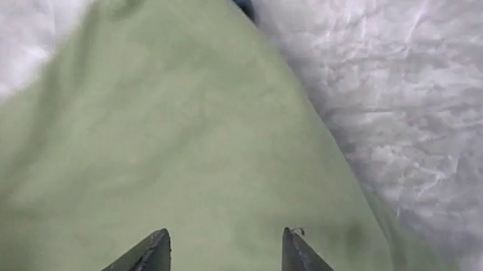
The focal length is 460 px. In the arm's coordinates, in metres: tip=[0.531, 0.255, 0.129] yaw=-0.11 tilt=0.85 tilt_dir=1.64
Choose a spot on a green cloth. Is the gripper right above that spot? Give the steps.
Green cloth: at (167, 119)
Going straight down, the gripper lands at: (264, 215)
Error right in the picture ≈ -0.051 m
Error up in the picture ≈ 0.048 m
Picture right, in the arm's axes = (cos(yaw), sin(yaw)) = (cos(-0.11), sin(-0.11)) = (0.994, -0.110)
Picture up, in the arm's axes = (-sin(yaw), cos(yaw)) = (0.110, 0.994)
Move = error right × picture right + error up × picture up = -0.051 × (0.994, -0.110) + 0.048 × (0.110, 0.994) = (-0.045, 0.053) m
Target = tip + move = (0.531, 0.255) + (-0.045, 0.053) = (0.486, 0.308) m
Distance to move = √((-0.045)² + 0.053²) = 0.070 m
Lined up (within 0.02 m)? 0.070 ≥ 0.02, so no
